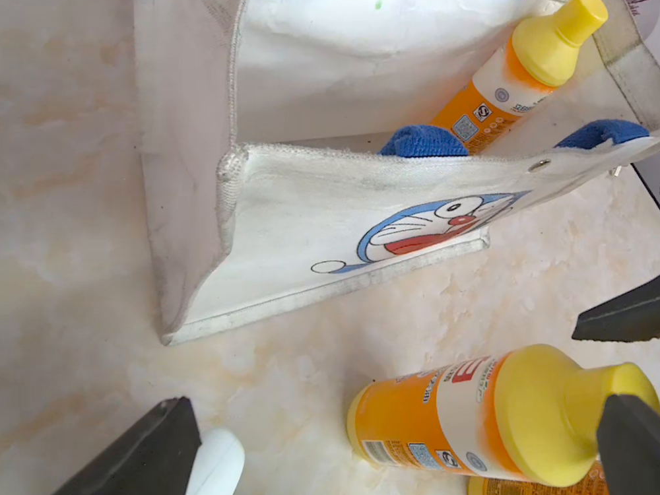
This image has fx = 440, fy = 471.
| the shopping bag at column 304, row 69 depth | 0.311 m |
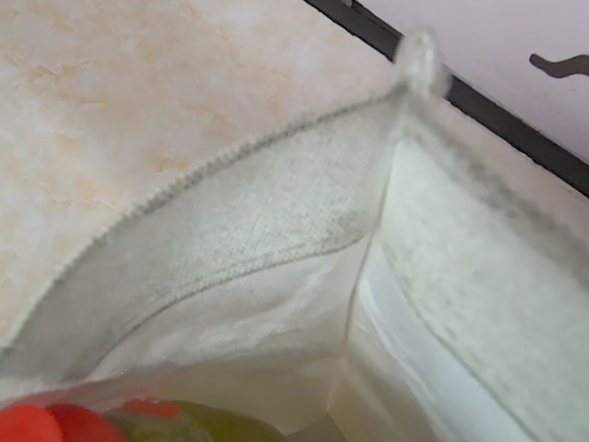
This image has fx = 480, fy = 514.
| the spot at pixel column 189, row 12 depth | 0.429 m |
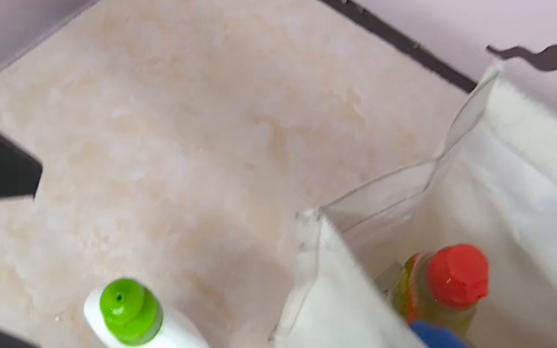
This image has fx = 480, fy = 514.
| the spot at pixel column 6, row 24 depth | 0.599 m |
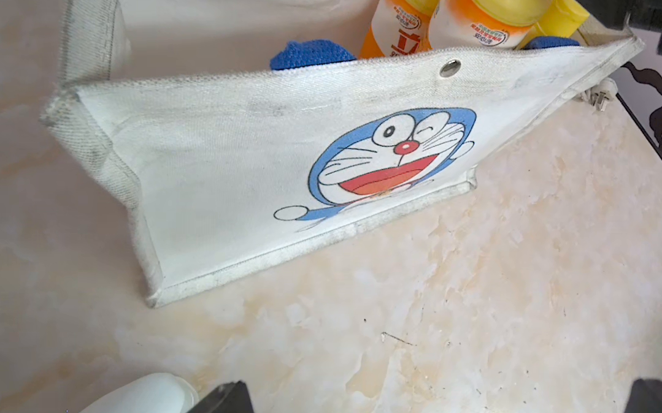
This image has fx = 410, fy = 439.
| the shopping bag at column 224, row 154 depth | 0.197 m |
